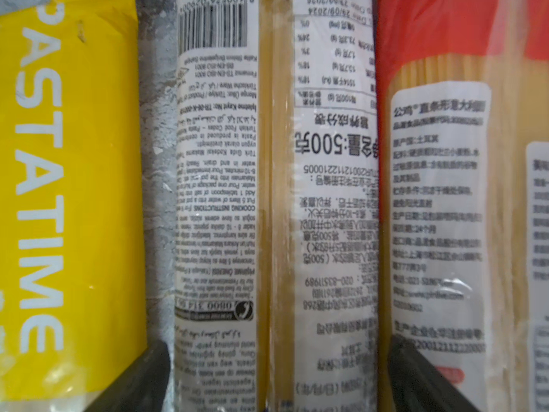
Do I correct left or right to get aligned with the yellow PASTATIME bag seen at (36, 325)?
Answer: left
